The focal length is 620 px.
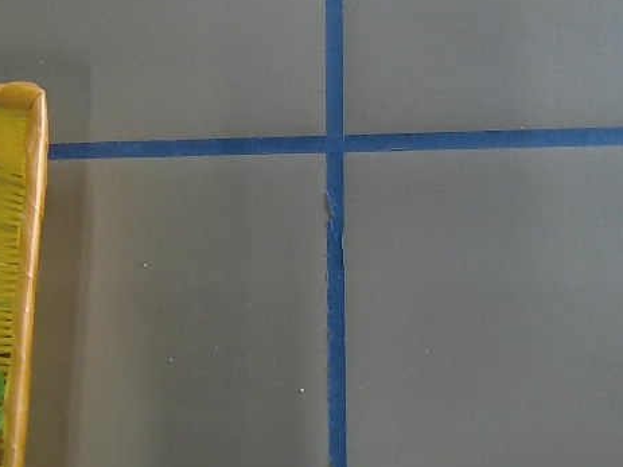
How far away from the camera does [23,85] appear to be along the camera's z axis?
0.309 metres

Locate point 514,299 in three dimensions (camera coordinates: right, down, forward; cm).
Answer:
(11.3, 3.7, 35.5)

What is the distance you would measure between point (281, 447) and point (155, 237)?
0.141 meters

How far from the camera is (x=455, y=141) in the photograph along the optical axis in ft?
1.179

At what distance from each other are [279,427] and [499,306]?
0.142 m

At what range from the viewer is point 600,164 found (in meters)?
0.353

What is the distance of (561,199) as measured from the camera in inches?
13.94

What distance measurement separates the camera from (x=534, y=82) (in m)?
0.356

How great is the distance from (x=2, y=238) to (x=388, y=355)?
23.8 cm

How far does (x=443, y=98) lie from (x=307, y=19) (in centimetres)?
9.3

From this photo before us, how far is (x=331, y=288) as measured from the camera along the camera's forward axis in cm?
36.1

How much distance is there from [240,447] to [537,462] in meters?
0.165

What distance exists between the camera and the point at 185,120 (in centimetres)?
36.8

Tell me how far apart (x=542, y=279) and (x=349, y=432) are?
139 millimetres

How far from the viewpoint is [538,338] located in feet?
1.159

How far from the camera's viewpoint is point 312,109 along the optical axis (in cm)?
36.4

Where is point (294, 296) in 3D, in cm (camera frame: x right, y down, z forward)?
(-1.0, 3.7, 36.2)

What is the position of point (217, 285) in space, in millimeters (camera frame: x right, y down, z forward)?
(-55, 31, 364)
